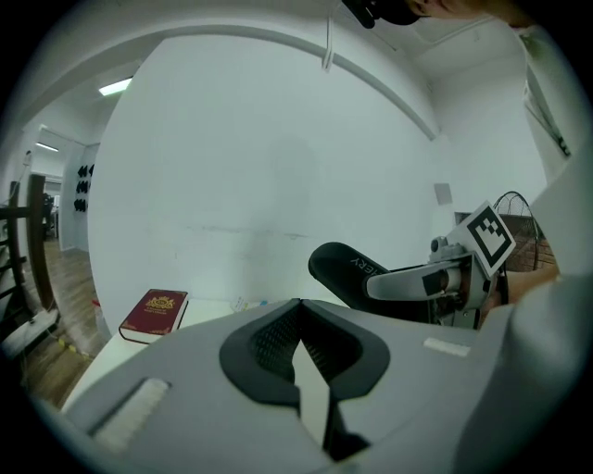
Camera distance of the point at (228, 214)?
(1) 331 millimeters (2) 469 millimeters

(2)

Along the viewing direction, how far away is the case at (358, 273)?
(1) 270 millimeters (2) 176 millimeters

(2)

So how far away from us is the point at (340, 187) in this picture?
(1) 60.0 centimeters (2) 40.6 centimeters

(1)

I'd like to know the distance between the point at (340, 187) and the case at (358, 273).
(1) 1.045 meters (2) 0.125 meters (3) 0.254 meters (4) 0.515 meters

(4)

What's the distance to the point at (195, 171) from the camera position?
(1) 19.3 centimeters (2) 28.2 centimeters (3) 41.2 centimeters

(3)

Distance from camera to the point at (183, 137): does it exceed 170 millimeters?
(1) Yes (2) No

(1)

